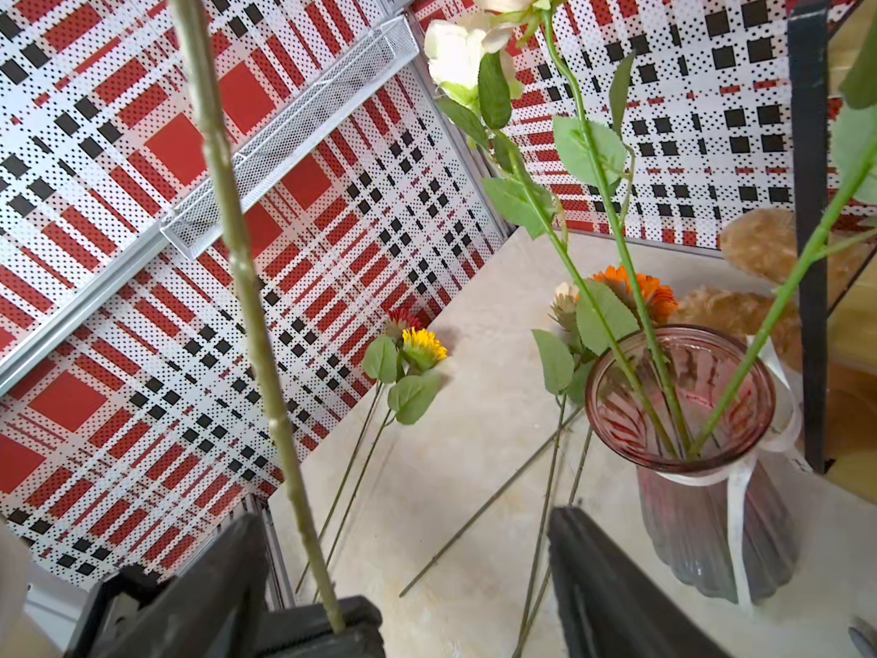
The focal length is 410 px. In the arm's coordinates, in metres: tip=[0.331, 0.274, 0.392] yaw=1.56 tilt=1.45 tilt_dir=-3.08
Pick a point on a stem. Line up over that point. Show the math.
Stem: at (548, 15)
Where the gripper would land: below the image
Offset right in the image ≈ 0.122 m
Offset up in the image ≈ 0.257 m
Image right, in the arm's axes = (cos(yaw), sin(yaw)) = (cos(1.56), sin(1.56)) = (0.011, 1.000)
Image up, in the arm's axes = (-sin(yaw), cos(yaw)) = (-1.000, 0.011)
Move = offset right · image right + offset up · image up = 0.122 · (0.011, 1.000) + 0.257 · (-1.000, 0.011) = (-0.256, 0.125) m
Goal = tip + move = (0.331, 0.274) + (-0.256, 0.125) = (0.075, 0.399) m
Length of the move = √((-0.256)² + 0.125²) = 0.285 m
Already lined up (within 0.02 m)? 0.285 ≥ 0.02, so no
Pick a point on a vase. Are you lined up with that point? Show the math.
Vase: at (682, 512)
Where the gripper would land: below the image
Offset right in the image ≈ 0.076 m
Offset up in the image ≈ 0.114 m
Image right, in the arm's axes = (cos(yaw), sin(yaw)) = (cos(1.56), sin(1.56)) = (0.011, 1.000)
Image up, in the arm's axes = (-sin(yaw), cos(yaw)) = (-1.000, 0.011)
Move = offset right · image right + offset up · image up = 0.076 · (0.011, 1.000) + 0.114 · (-1.000, 0.011) = (-0.113, 0.077) m
Goal = tip + move = (0.331, 0.274) + (-0.113, 0.077) = (0.218, 0.351) m
Length of the move = √((-0.113)² + 0.077²) = 0.137 m
Lined up (within 0.02 m)? 0.137 ≥ 0.02, so no
